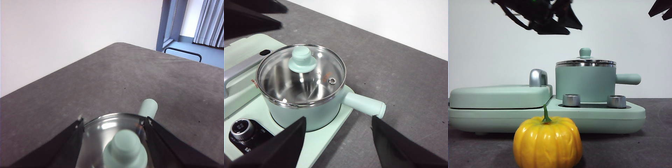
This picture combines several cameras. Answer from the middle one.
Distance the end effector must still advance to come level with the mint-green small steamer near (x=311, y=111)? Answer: about 11.5 centimeters
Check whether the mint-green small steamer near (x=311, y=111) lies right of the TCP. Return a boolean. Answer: false
